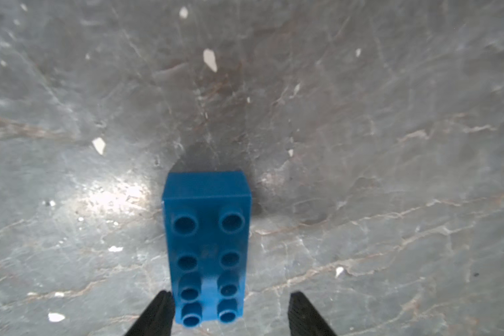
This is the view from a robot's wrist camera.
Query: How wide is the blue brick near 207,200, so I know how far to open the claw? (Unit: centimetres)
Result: 3.0 centimetres
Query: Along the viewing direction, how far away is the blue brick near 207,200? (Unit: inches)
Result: 3.1 inches
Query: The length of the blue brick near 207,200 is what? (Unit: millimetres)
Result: 63 millimetres
